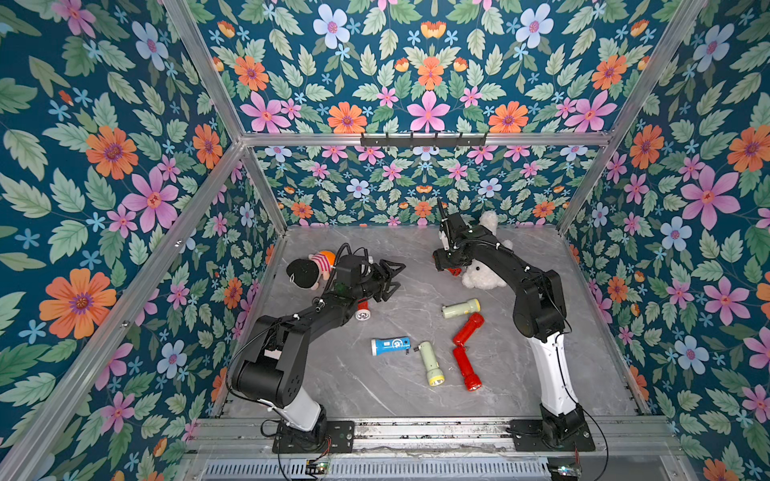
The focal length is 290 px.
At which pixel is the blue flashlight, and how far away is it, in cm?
(377, 346), 86.2 cm
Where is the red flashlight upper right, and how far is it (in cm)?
(476, 320), 92.6 cm
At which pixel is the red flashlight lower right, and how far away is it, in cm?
(473, 382), 80.6 cm
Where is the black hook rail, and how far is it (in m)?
(388, 143), 0.937 m
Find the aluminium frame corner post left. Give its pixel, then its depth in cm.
(188, 26), 70.8 cm
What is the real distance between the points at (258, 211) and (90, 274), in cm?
61.9
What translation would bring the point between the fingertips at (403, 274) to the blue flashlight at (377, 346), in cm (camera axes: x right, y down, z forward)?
-7.6, 20.9, -2.7
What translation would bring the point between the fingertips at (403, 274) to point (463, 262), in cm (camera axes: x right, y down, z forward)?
18.8, -3.5, 3.7
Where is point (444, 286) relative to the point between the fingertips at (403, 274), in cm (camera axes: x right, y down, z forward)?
14.3, 5.4, 15.0
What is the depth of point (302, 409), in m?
0.590
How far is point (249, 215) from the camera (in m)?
1.049
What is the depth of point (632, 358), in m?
0.903
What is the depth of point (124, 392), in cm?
58.9
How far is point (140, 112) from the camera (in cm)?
61.8
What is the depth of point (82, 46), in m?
0.515
